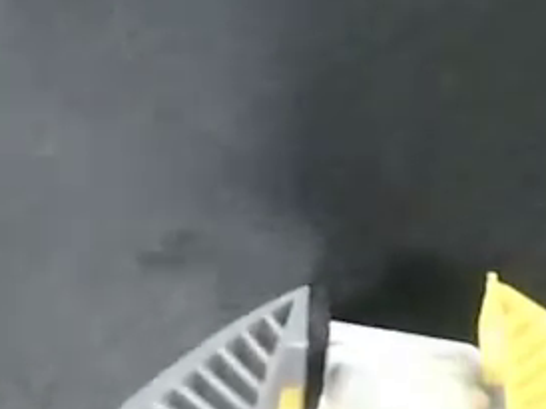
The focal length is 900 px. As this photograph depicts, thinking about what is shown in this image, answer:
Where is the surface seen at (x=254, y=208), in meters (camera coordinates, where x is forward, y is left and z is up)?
(0.117, 0.002, 0.000)

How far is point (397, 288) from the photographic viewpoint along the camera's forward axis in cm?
12.0

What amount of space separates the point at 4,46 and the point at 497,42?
58 millimetres

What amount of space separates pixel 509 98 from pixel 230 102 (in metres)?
0.034

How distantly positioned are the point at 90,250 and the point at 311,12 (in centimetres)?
4.4

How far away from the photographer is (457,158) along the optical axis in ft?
0.363

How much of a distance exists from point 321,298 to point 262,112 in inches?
1.07

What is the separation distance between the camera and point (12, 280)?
0.416ft

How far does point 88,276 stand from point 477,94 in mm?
57

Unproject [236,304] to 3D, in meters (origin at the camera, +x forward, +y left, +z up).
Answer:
(0.124, 0.005, -0.013)

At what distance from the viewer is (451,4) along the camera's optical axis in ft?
0.334

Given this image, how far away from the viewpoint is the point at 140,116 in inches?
4.47

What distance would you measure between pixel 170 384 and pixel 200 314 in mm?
21

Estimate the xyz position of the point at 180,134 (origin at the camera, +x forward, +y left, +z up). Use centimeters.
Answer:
(11.4, 1.1, 0.9)

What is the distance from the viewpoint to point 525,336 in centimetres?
11.4

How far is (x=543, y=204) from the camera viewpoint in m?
0.112

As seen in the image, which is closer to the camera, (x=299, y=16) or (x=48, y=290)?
(x=299, y=16)

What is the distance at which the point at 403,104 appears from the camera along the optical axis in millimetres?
108

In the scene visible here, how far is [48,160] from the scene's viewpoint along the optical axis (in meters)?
0.118
